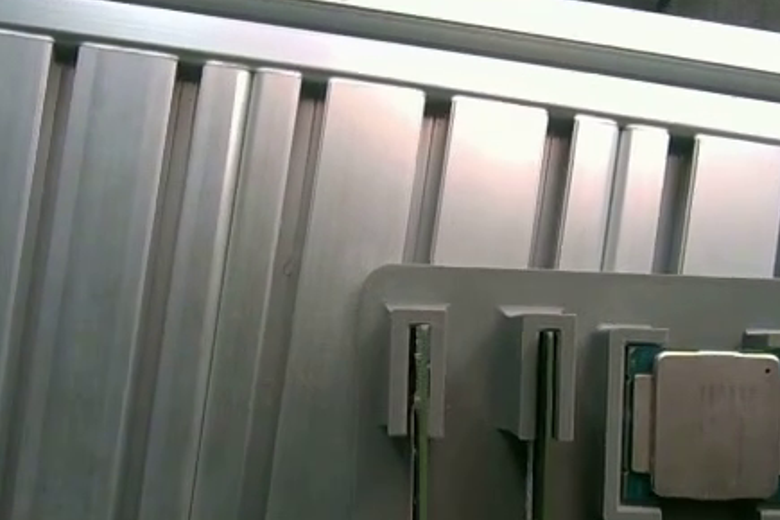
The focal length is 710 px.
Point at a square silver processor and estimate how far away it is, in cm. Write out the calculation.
Position in the image: (716, 422)
Endpoints: (717, 352), (717, 499)
Size in pixels = 499 - 352 = 147 px
Actual size ≈ 4.3 cm
Depth = focal length · actual size / size in pixels = 710 · 4.3 / 147 = 20.8 cm
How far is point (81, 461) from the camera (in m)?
0.22
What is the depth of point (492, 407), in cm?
21.8
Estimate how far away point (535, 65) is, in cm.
22.6
